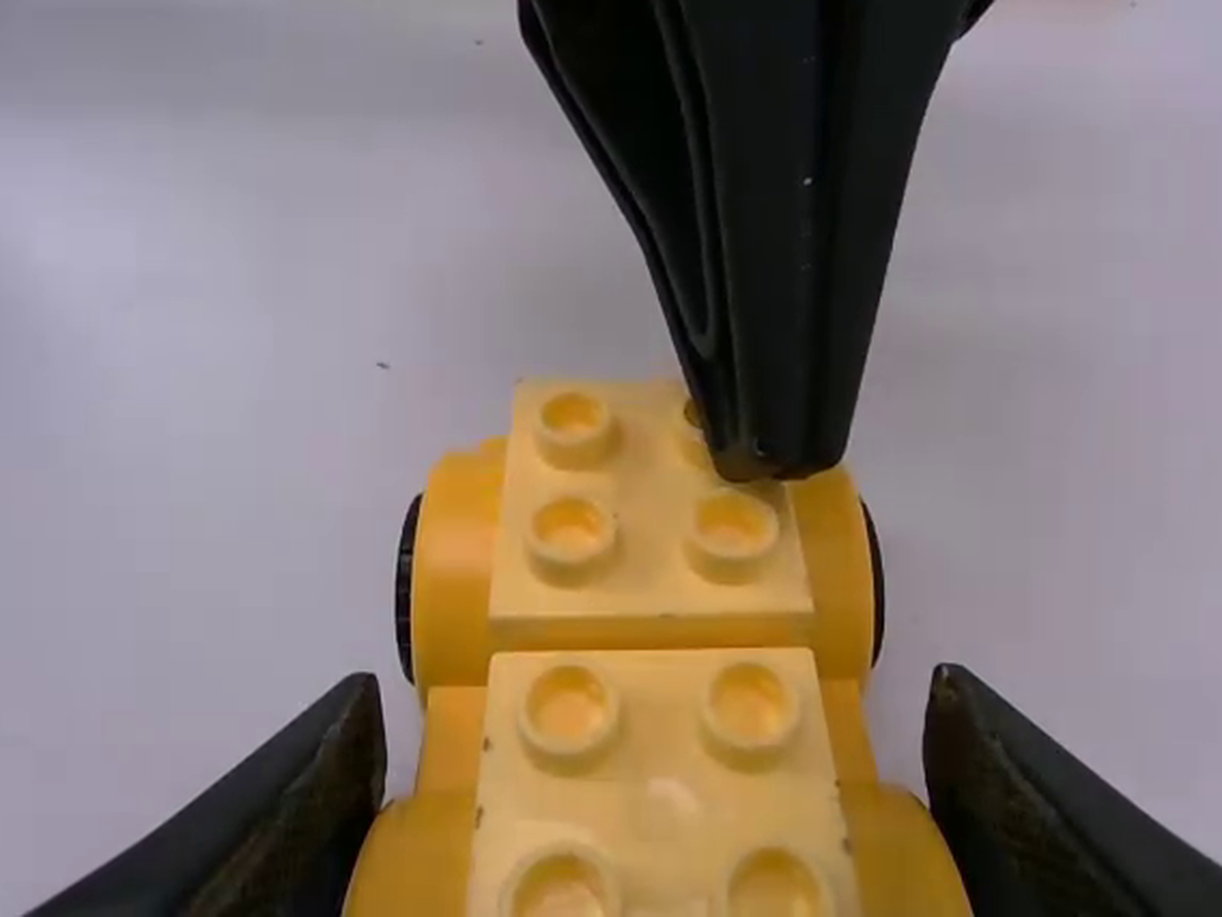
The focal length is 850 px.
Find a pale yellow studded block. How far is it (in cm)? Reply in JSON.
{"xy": [659, 782], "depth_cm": 7.1}
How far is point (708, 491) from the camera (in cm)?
9.1
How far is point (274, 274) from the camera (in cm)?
18.9
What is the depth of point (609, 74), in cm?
10.7
